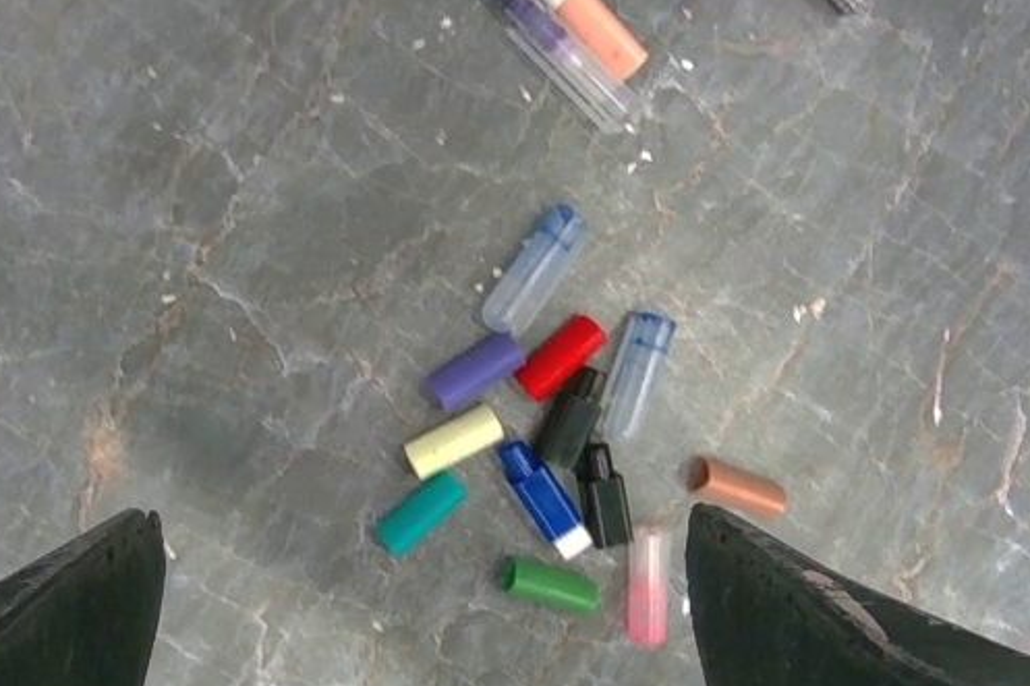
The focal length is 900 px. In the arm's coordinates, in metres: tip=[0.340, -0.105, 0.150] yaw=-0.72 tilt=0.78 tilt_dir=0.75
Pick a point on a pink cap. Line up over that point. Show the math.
Pink cap: pixel (647, 556)
Where the gripper would land: (384, 426)
Offset right in the image ≈ 0.086 m
Offset up in the image ≈ -0.045 m
Image right, in the arm's axes = (cos(yaw), sin(yaw)) = (cos(-0.72), sin(-0.72)) = (0.752, -0.659)
Image up, in the arm's axes = (-sin(yaw), cos(yaw)) = (0.659, 0.752)
Move = offset right × image right + offset up × image up = 0.086 × (0.752, -0.659) + (-0.045) × (0.659, 0.752) = (0.035, -0.091) m
Goal = tip + move = (0.340, -0.105) + (0.035, -0.091) = (0.375, -0.196) m
Distance to move = √(0.035² + (-0.091)²) = 0.097 m
Lined up before the move (within 0.02 m)? 0.097 ≥ 0.02, so no
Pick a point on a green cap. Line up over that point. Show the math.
Green cap: pixel (544, 585)
Where the gripper would land: (384, 426)
Offset right in the image ≈ 0.050 m
Offset up in the image ≈ -0.051 m
Image right, in the arm's axes = (cos(yaw), sin(yaw)) = (cos(-0.72), sin(-0.72)) = (0.752, -0.659)
Image up, in the arm's axes = (-sin(yaw), cos(yaw)) = (0.659, 0.752)
Move = offset right × image right + offset up × image up = 0.050 × (0.752, -0.659) + (-0.051) × (0.659, 0.752) = (0.004, -0.071) m
Goal = tip + move = (0.340, -0.105) + (0.004, -0.071) = (0.344, -0.176) m
Distance to move = √(0.004² + (-0.071)²) = 0.071 m
Lined up before the move (within 0.02 m)? 0.071 ≥ 0.02, so no
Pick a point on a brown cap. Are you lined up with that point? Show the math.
Brown cap: pixel (726, 483)
Where the gripper would land: (384, 426)
Offset right in the image ≈ 0.111 m
Offset up in the image ≈ -0.021 m
Image right, in the arm's axes = (cos(yaw), sin(yaw)) = (cos(-0.72), sin(-0.72)) = (0.752, -0.659)
Image up, in the arm's axes = (-sin(yaw), cos(yaw)) = (0.659, 0.752)
Move = offset right × image right + offset up × image up = 0.111 × (0.752, -0.659) + (-0.021) × (0.659, 0.752) = (0.070, -0.089) m
Goal = tip + move = (0.340, -0.105) + (0.070, -0.089) = (0.410, -0.194) m
Distance to move = √(0.070² + (-0.089)²) = 0.113 m
Lined up (within 0.02 m)? 0.113 ≥ 0.02, so no
